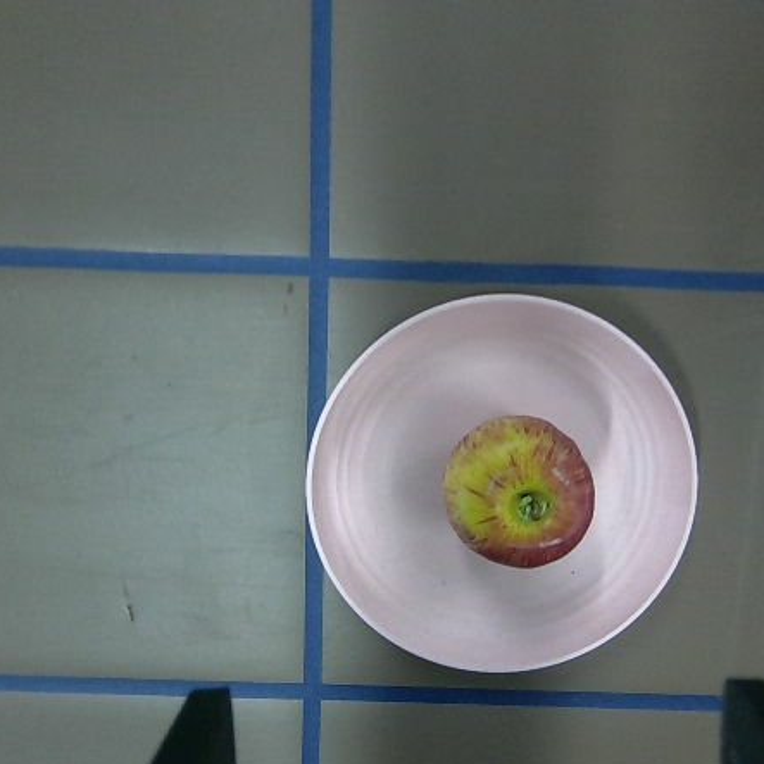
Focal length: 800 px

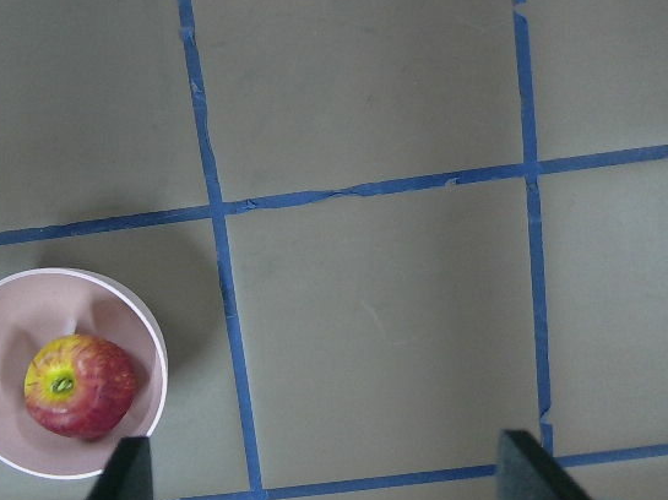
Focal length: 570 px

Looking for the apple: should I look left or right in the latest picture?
left
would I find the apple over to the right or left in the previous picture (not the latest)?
right
